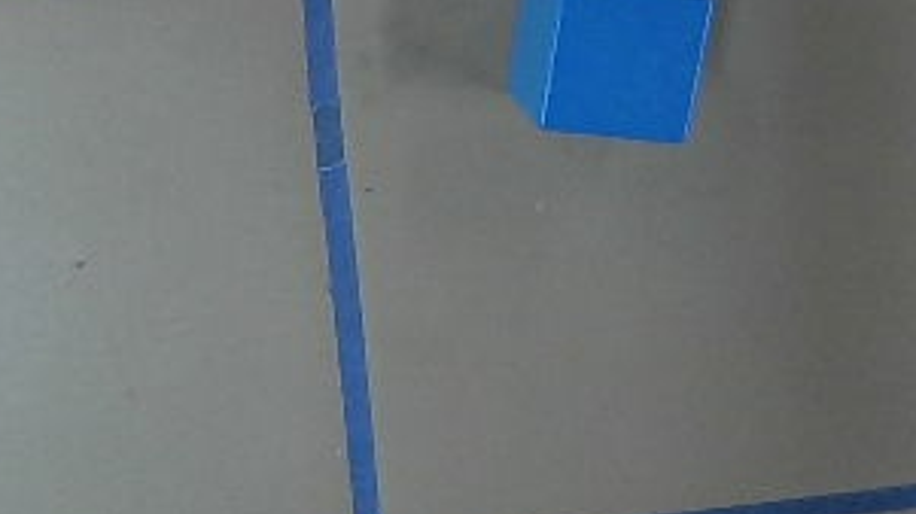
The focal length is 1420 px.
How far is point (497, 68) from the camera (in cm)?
49.9
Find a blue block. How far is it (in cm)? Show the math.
Pixel: (613, 41)
Opposite edges: (514, 40), (701, 64)
Apparent span = √((701 − 514)² + (64 − 40)²) = 189 px
Real span ≈ 6.4 cm
Distance from the camera = focal length × real span / apparent span = 1420 × 6.4 / 189 = 48.1 cm
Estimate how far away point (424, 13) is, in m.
0.49
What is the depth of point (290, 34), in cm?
49.4
